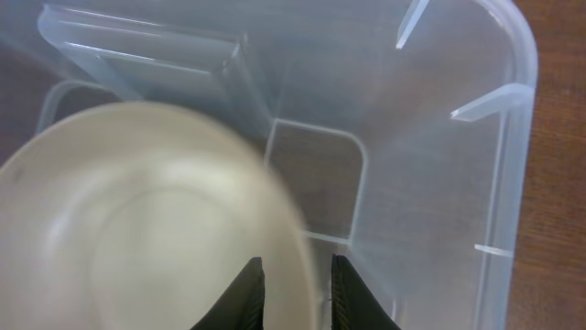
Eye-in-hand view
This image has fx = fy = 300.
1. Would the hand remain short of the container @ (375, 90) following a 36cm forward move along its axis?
Nope.
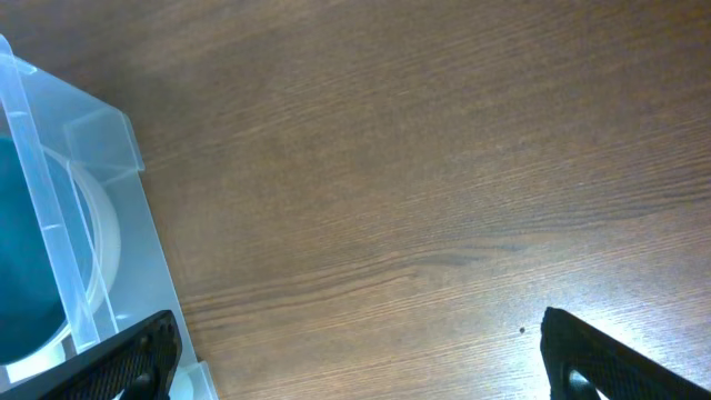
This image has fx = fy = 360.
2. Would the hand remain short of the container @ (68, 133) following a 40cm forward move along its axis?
Nope.
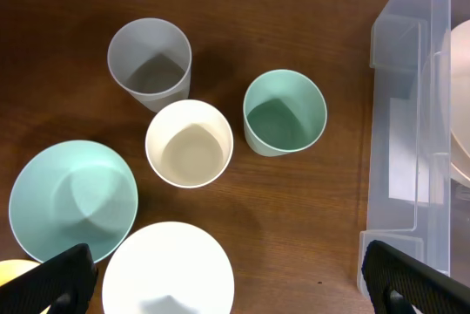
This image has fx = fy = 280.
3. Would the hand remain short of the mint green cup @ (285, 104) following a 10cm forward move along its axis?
Yep.
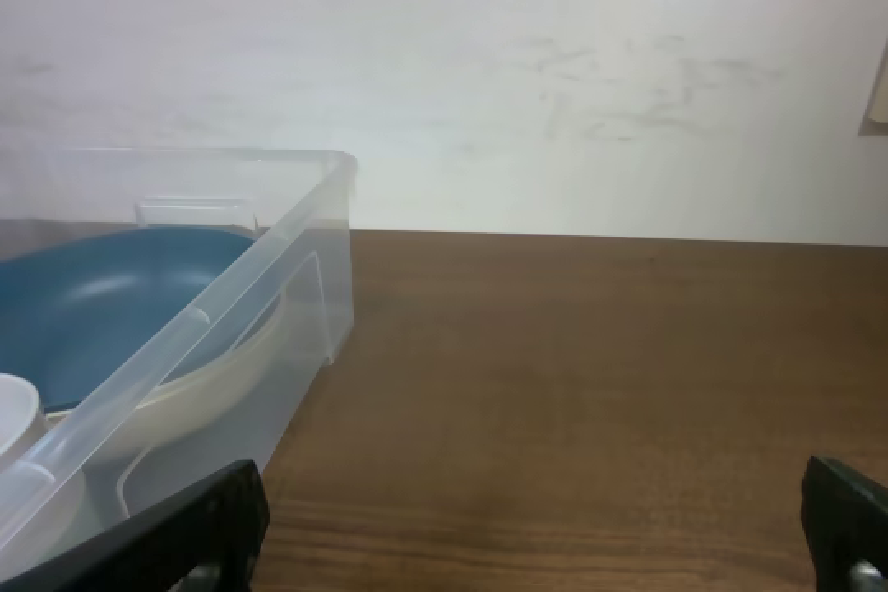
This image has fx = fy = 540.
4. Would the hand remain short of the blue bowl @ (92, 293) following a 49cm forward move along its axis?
Nope.
